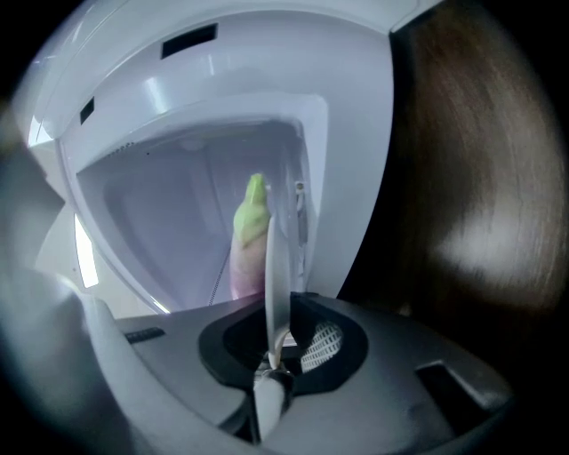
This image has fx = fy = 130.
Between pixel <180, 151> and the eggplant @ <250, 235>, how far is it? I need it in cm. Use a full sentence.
Between the eggplant @ <250, 235> and pixel <180, 151>, the distance is 19.1 cm.

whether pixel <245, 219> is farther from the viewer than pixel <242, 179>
no

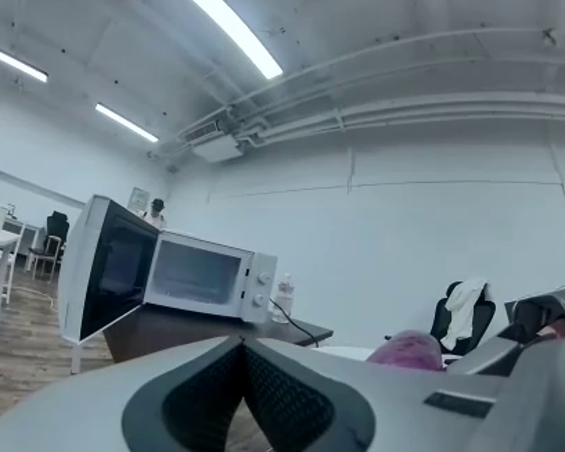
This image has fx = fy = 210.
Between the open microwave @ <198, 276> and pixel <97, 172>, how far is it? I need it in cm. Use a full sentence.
Between pixel <97, 172> and the open microwave @ <198, 276>, the distance is 447.9 cm.

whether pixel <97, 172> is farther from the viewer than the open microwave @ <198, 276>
yes

